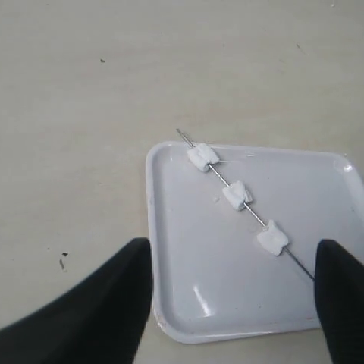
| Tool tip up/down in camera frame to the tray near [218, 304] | Down |
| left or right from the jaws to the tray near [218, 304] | Left |
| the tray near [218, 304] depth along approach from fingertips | 15.6 cm |
